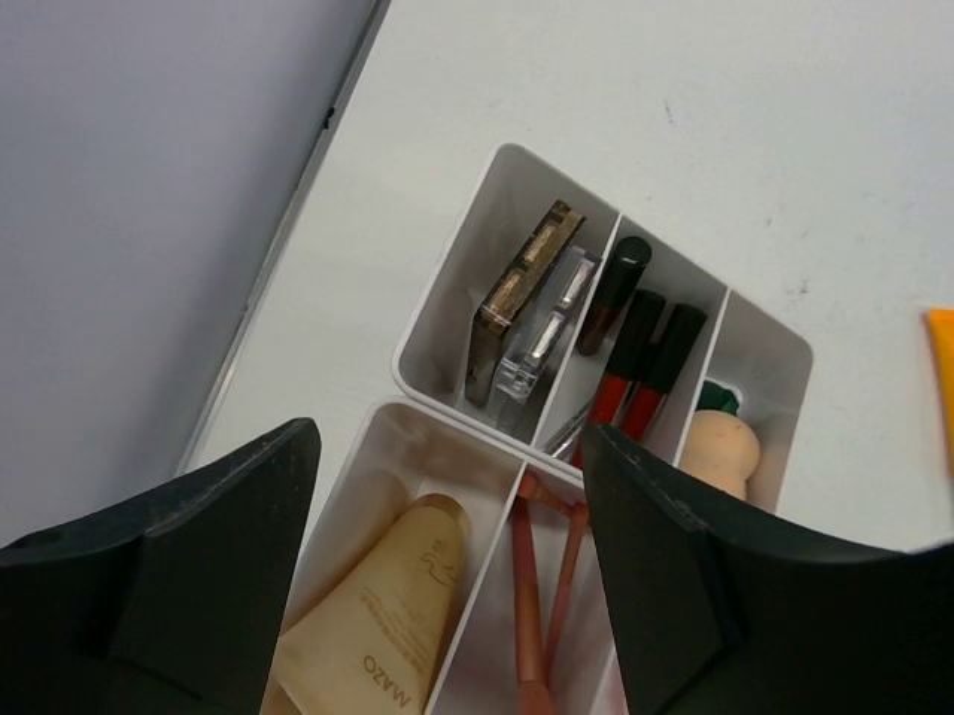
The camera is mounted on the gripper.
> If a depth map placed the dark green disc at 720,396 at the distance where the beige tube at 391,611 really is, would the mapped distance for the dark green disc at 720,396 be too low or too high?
too low
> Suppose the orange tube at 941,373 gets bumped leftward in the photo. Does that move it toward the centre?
yes
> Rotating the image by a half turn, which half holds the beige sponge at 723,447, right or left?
left
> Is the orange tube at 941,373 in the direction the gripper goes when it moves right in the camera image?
yes
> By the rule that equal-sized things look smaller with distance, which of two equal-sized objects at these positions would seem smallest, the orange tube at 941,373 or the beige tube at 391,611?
the orange tube
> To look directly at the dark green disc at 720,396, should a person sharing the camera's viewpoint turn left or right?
right
